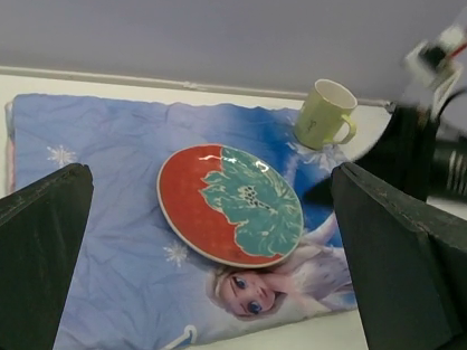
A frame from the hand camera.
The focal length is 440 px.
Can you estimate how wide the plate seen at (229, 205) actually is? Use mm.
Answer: 211mm
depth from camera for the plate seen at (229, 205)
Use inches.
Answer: 24in
